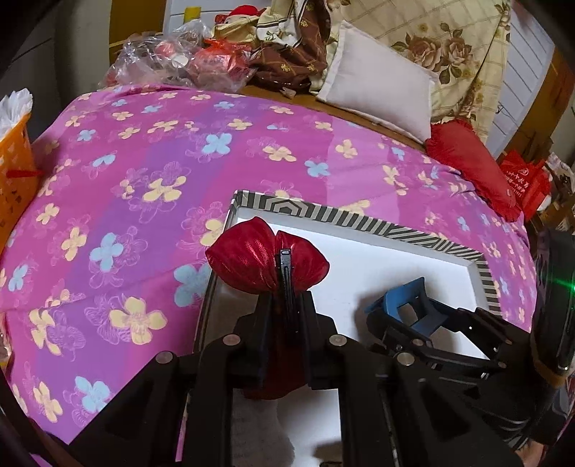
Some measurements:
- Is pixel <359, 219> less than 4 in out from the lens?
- No
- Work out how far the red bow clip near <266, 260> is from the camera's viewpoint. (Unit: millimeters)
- Approximately 125 mm
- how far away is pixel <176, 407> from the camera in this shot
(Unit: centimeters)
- Approximately 5.1 cm
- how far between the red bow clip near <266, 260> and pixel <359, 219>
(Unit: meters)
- Approximately 0.106 m
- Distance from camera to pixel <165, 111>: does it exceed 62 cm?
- No
